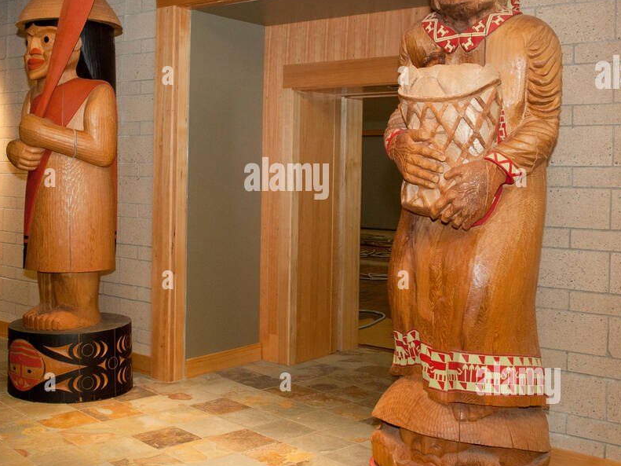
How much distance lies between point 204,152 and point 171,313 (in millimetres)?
1106

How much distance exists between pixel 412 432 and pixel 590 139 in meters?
1.50

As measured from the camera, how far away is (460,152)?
271 centimetres

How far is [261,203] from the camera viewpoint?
565cm

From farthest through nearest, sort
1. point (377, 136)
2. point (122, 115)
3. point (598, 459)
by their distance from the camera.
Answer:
point (377, 136) → point (122, 115) → point (598, 459)

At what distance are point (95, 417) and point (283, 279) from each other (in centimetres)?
184

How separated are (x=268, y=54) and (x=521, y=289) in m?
3.35

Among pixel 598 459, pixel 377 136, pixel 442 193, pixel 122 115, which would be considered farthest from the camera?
pixel 377 136

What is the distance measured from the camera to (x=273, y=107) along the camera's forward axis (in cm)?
559

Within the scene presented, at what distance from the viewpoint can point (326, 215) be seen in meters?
5.81

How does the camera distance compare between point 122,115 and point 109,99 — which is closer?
point 109,99

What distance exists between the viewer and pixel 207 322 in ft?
17.1

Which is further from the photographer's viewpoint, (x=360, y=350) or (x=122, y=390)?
(x=360, y=350)

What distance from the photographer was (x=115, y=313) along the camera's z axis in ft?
17.2

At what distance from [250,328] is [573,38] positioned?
3136 mm

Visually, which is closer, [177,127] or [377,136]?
[177,127]

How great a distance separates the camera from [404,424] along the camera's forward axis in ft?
9.58

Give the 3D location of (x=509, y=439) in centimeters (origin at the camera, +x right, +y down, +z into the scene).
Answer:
(73, 76, 283)

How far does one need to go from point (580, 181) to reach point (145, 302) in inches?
116

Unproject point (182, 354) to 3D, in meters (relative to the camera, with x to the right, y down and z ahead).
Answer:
(-0.85, 0.80, 5.03)

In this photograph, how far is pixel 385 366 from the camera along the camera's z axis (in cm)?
547

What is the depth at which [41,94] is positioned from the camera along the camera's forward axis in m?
4.40

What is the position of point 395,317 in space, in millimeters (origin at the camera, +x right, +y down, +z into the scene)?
(332, 329, 3011)
